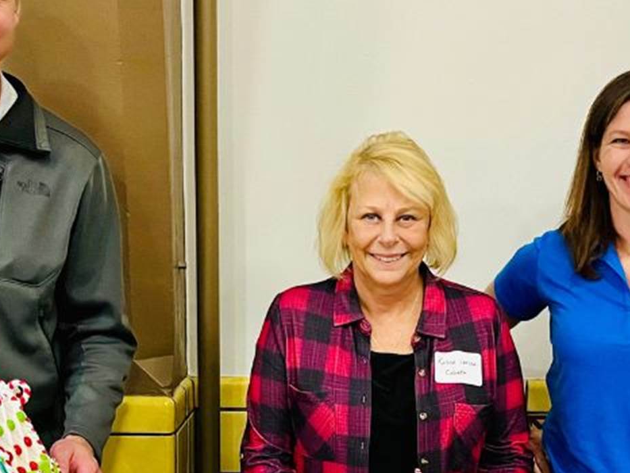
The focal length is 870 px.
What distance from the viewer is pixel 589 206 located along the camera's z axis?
168 centimetres

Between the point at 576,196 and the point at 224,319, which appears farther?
the point at 224,319

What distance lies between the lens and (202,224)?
213 cm

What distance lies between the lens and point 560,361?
1.67 meters

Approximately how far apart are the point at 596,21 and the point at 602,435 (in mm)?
1063

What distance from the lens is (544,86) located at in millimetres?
2159

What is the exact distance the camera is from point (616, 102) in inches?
63.2

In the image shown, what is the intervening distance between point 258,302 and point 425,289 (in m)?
0.67

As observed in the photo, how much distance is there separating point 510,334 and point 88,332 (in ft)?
2.67

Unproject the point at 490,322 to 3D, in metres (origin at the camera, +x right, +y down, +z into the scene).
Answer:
(0.33, 0.16, 1.63)

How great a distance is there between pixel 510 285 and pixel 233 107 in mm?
812

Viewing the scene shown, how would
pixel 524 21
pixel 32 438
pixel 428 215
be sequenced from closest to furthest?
1. pixel 32 438
2. pixel 428 215
3. pixel 524 21

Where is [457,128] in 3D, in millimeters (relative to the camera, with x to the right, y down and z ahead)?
(354, -267, 2172)

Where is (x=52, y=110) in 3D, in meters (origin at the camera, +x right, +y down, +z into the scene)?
(-0.57, -0.27, 1.94)

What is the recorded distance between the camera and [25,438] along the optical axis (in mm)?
1302

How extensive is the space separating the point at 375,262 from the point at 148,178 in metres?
0.65

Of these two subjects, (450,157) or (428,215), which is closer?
(428,215)

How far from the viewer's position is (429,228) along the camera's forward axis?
61.5 inches

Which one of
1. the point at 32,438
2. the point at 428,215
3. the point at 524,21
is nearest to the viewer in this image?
the point at 32,438

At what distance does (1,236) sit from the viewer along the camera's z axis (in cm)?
157

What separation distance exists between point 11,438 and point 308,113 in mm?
1153

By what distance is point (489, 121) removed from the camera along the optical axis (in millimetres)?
2169

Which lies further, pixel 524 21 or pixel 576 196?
pixel 524 21
